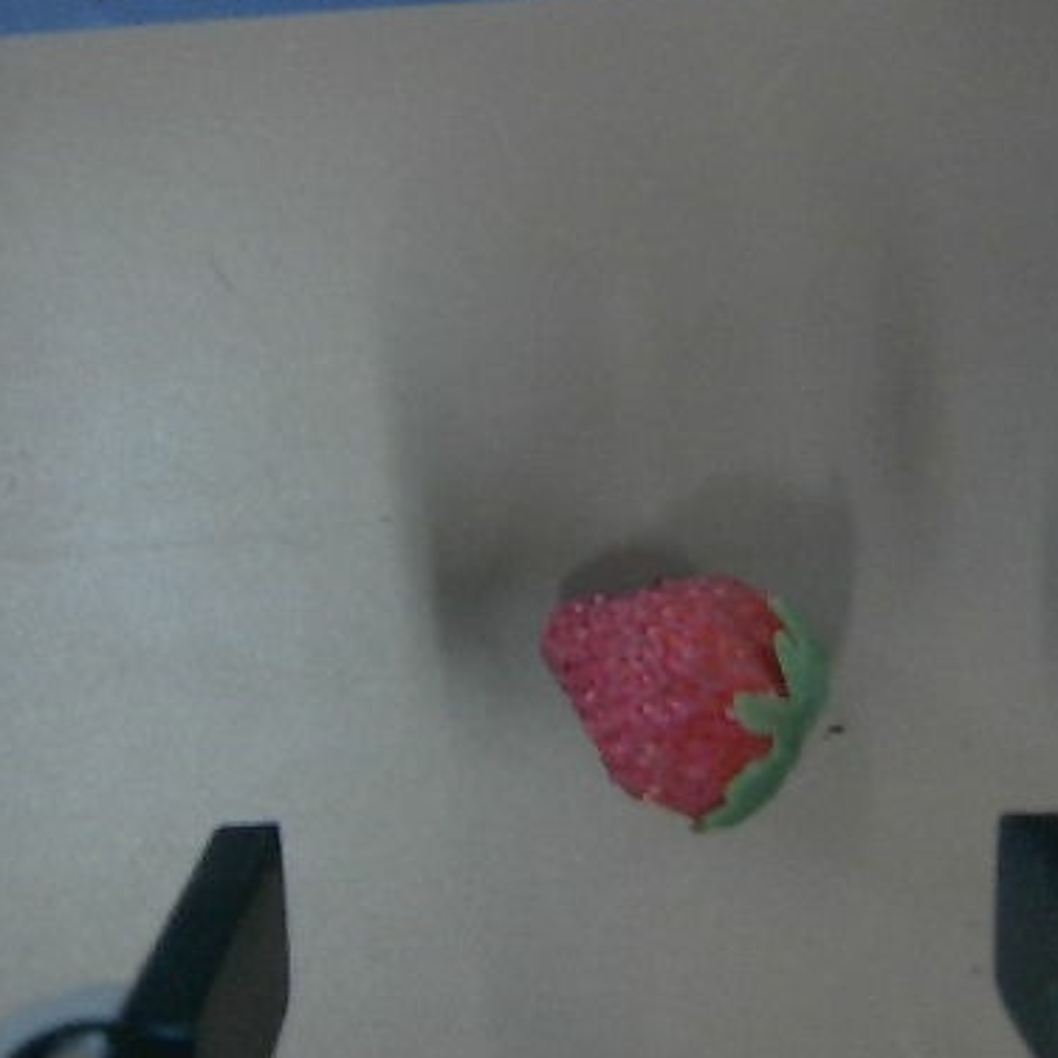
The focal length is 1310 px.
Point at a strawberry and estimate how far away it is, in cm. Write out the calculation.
Position in the image: (695, 675)
Endpoints: (553, 615), (799, 748)
Apparent span = √((799 - 553)² + (748 - 615)²) = 280 px
Physical span ≈ 3.7 cm
Depth = focal length · physical span / apparent span = 1310 · 3.7 / 280 = 17.3 cm
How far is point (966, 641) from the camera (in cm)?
18.7
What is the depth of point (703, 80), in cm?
17.4
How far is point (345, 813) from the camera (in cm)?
19.1
